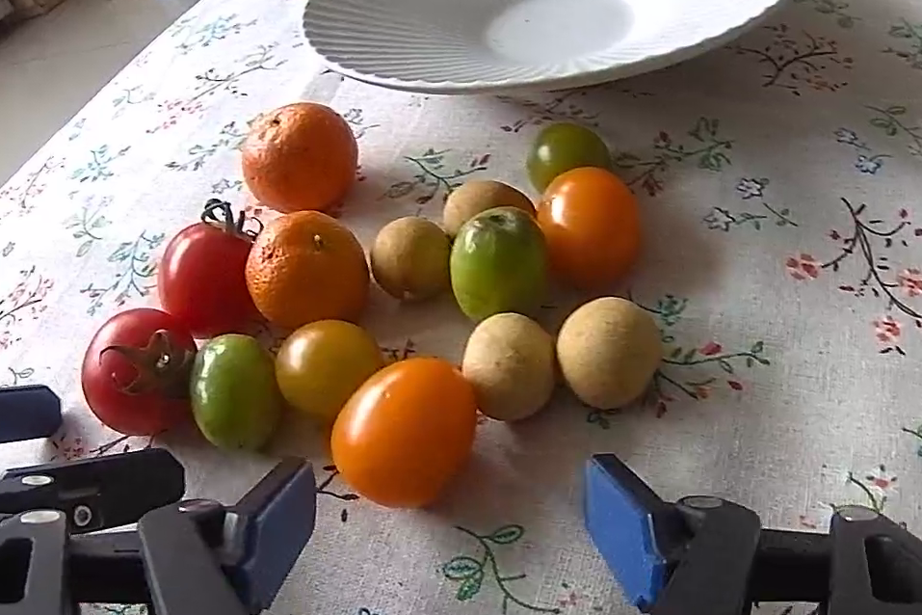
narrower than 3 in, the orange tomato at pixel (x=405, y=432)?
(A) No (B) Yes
(B)
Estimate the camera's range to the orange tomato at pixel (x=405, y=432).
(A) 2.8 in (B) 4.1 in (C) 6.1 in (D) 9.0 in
(C)
